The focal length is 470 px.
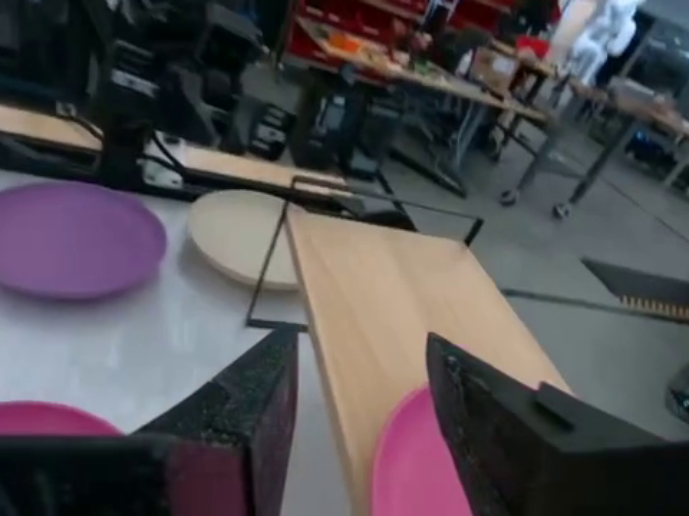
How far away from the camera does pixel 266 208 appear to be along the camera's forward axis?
0.665 meters

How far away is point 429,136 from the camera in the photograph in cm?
389.6

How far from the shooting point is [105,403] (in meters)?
0.359

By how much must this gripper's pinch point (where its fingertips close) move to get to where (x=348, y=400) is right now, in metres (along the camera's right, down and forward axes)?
(-0.001, 0.062, 0.153)

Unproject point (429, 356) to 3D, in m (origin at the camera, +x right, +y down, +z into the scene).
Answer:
(0.019, 0.022, 0.104)

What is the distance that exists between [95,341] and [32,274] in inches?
4.06

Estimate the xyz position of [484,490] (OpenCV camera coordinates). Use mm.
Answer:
(23, 38, 77)

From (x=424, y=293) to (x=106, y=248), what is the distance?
0.344 metres

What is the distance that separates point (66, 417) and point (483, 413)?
34.5 cm

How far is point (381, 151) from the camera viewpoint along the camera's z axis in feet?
10.359

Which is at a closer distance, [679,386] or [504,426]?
[504,426]

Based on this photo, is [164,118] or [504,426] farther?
[164,118]

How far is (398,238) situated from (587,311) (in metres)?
2.640

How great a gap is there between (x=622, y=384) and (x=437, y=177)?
183.7 cm

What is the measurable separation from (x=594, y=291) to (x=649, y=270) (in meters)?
0.944

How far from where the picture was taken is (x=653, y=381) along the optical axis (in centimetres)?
237.8

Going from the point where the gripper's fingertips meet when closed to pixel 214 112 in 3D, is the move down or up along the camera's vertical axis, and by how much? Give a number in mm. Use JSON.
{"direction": "up", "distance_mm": 144}

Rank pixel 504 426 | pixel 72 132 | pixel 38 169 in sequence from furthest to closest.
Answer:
pixel 72 132
pixel 38 169
pixel 504 426

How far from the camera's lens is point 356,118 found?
9.526 feet

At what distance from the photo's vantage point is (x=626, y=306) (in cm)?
294.7

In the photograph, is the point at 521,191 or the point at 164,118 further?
the point at 521,191

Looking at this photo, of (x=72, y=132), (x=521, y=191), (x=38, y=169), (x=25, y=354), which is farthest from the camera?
(x=521, y=191)

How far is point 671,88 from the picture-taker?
16.284 feet

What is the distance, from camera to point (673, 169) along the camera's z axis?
18.137 ft

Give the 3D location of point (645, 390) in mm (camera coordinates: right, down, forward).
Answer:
(1422, 631, 2296)

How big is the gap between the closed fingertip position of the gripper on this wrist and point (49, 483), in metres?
0.079

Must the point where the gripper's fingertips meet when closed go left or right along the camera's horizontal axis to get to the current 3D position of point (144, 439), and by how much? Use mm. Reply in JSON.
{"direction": "left", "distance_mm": 18}
